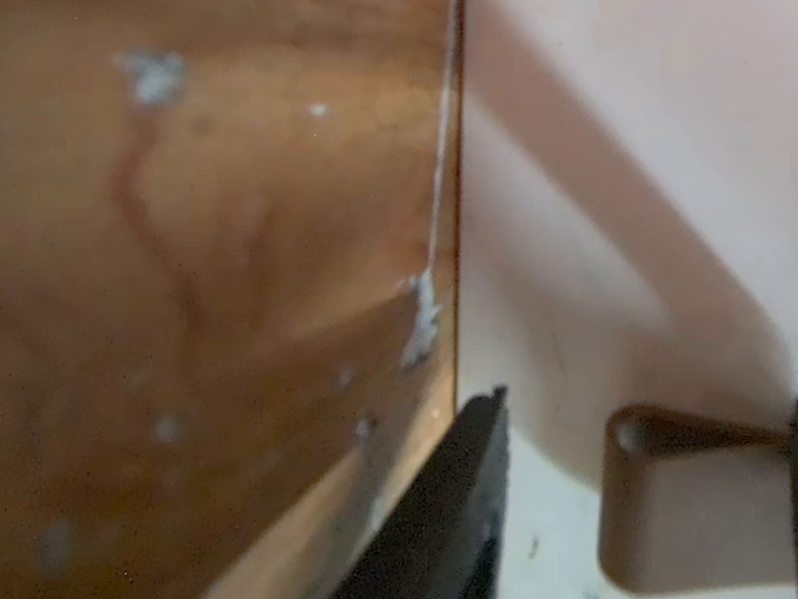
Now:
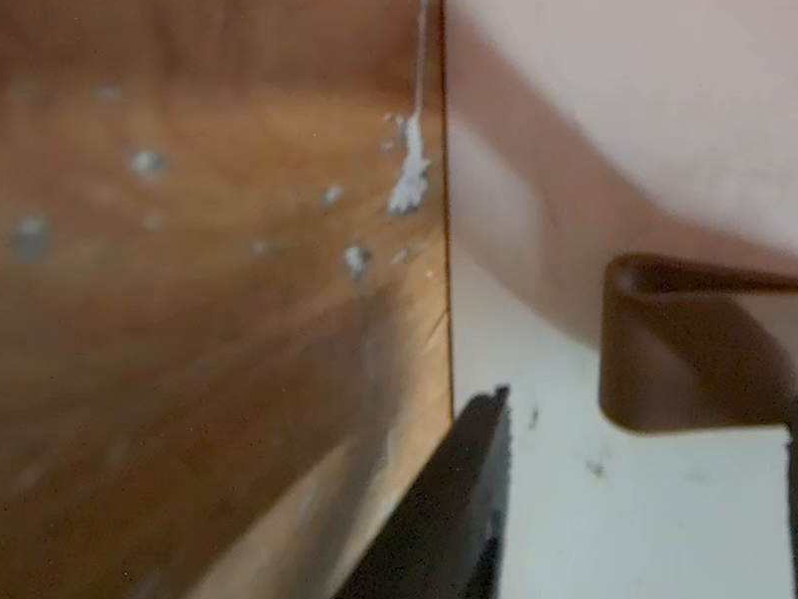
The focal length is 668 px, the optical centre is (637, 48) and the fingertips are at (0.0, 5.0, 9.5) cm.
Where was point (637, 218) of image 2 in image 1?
[642, 369]
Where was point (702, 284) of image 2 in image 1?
[703, 437]
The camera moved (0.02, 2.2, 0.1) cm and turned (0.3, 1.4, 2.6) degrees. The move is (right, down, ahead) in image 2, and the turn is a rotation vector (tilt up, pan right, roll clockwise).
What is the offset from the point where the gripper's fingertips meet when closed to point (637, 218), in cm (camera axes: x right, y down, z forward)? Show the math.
Same point in image 1: (642, 369)
Lens distortion: small
With the camera's turn undone = (642, 369) rotated by (-0.3, -1.4, -2.6) degrees = (640, 373)
Disparity in y = 373 - 218 = 155 px
Pixels from centre = 373 - 48 = 325 px
Depth = (focal length * move down - pixels from centre * move ahead) / disparity = (668 * 2.2 - 325 * 0.1) / 155 = (1469.6 - 32.5) / 155 = 1437.1 / 155 = 9.3 cm
Right of the camera ~ 0.0 cm
Down from the camera ~ 2.2 cm
From the fingertips = (right, down, depth) - fingertips = (0.0, 2.2, 9.3) - (0.0, 5.0, 9.5) = (0.0, -2.8, -0.2) cm
Between the fingers? no
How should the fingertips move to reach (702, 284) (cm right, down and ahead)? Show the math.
Same point in image 1: (703, 437)
Lens distortion: small
With the camera's turn undone = (703, 437) rotated by (-0.3, -1.4, -2.6) degrees = (704, 438)
Disparity in y = 438 - 284 = 154 px
Pixels from centre = 438 - 48 = 390 px
Depth = (focal length * move down - pixels from centre * move ahead) / disparity = (668 * 2.2 - 390 * 0.1) / 154 = (1469.6 - 39) / 154 = 1430.6 / 154 = 9.3 cm
Right of the camera ~ 0.9 cm
Down from the camera ~ 3.1 cm
From the fingertips = (right, down, depth) - fingertips = (0.9, 3.1, 9.3) - (0.0, 5.0, 9.5) = (0.9, -1.9, -0.2) cm
Between the fingers? no
